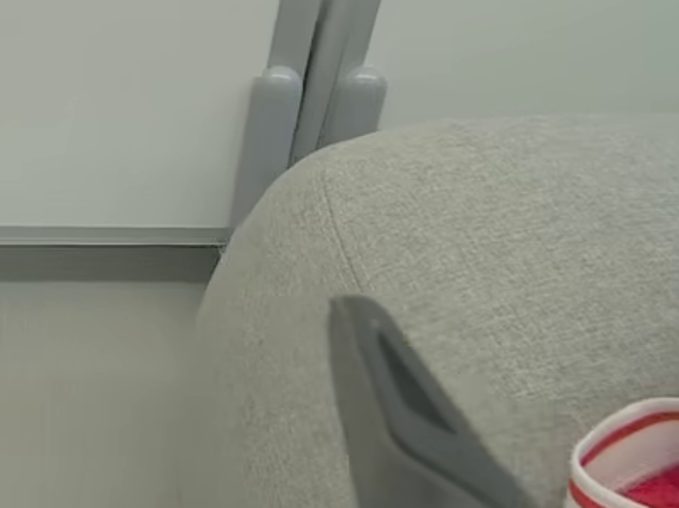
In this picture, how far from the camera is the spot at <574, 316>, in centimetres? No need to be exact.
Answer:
30
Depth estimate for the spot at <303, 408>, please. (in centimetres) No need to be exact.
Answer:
31
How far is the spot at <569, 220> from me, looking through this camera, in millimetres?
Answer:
342
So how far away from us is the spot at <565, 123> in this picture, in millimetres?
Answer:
421
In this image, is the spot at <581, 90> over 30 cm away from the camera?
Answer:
yes
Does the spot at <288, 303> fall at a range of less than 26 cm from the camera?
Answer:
no
